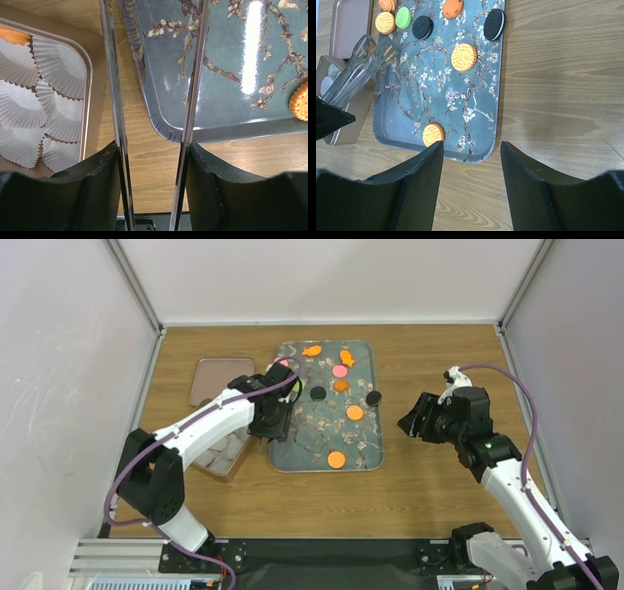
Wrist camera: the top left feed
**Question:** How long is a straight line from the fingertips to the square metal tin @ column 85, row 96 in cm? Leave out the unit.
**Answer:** 7.2

